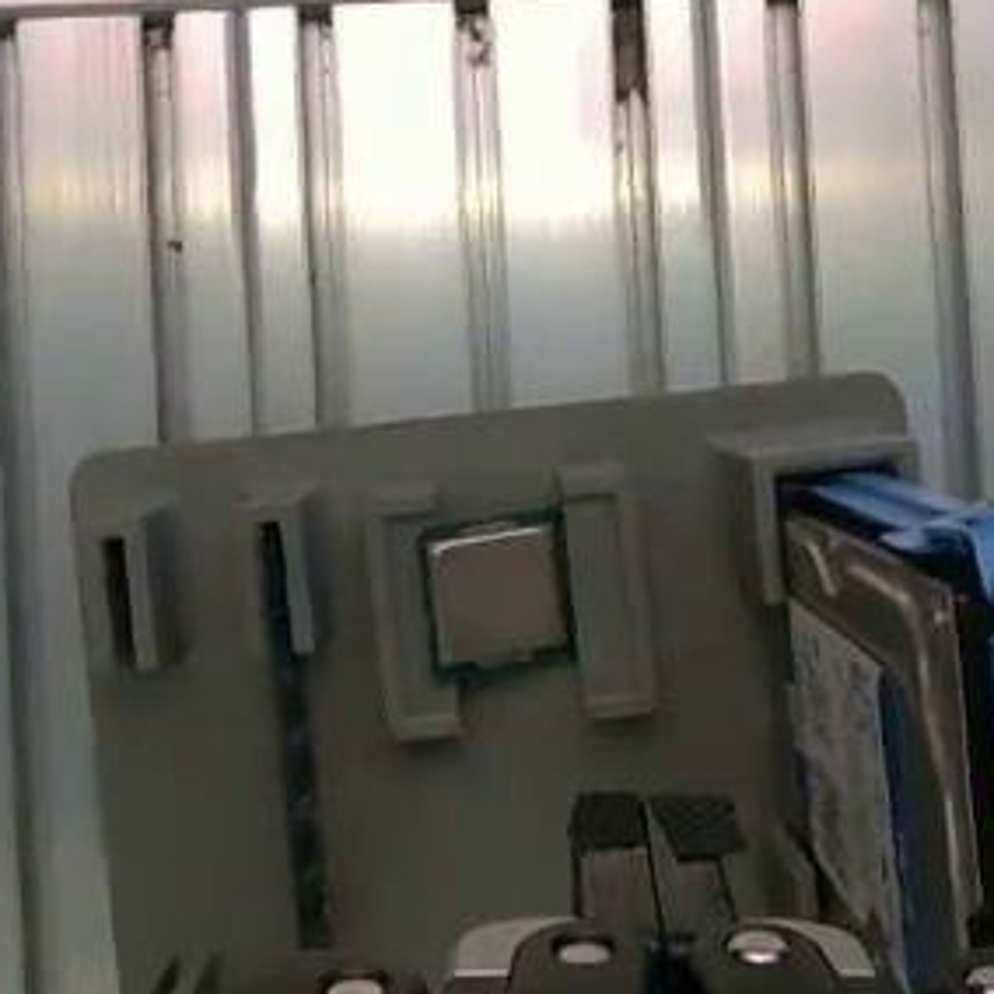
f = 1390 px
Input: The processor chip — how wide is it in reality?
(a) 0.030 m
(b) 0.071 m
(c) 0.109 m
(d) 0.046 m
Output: (a) 0.030 m
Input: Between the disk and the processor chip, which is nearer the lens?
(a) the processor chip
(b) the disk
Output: (b) the disk
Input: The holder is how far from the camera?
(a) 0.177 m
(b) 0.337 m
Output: (b) 0.337 m
